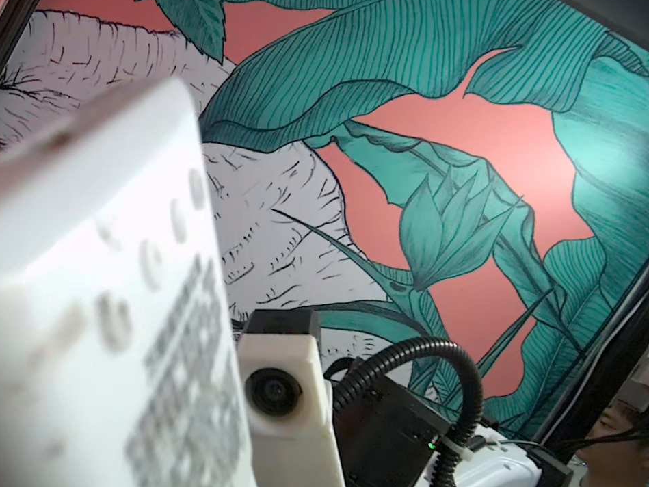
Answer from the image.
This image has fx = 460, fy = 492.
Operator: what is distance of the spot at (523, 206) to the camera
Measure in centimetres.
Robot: 77.4 cm
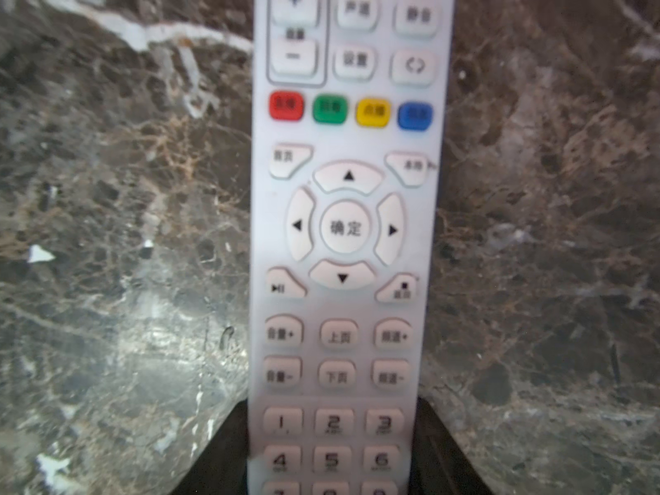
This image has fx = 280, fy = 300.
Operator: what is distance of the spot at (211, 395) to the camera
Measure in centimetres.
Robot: 10.5 cm
